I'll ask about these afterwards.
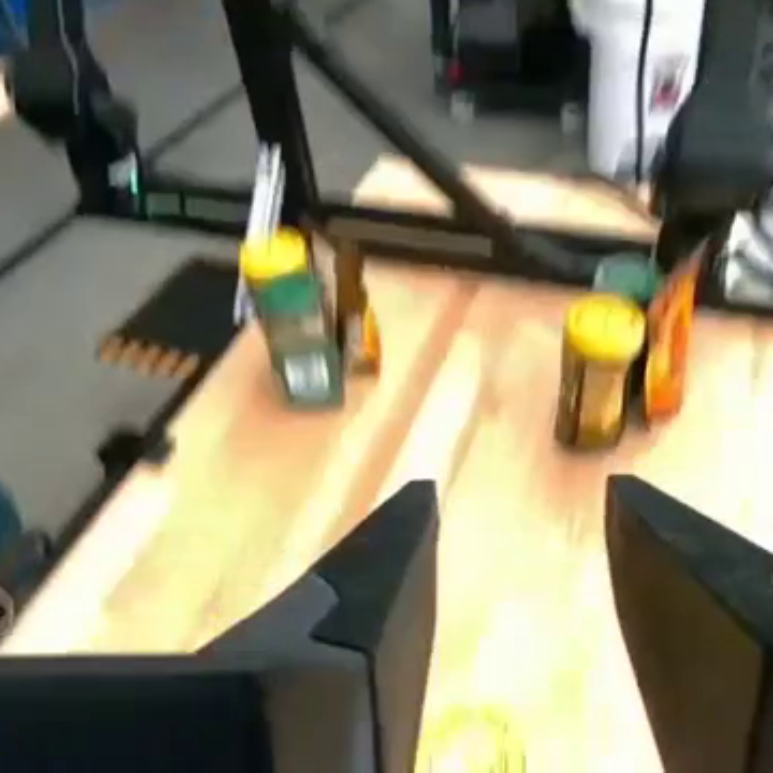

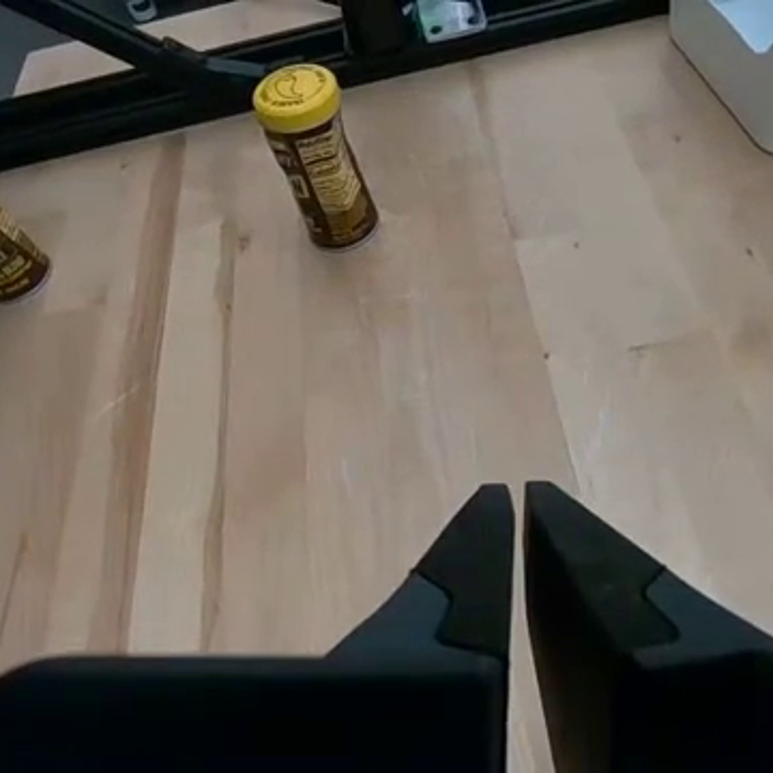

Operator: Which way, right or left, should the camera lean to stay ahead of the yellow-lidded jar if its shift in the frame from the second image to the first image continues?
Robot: Right.
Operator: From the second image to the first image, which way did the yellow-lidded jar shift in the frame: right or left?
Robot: Right.
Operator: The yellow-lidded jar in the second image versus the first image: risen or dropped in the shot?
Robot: Risen.
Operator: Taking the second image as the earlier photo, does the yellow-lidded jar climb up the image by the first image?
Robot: No.
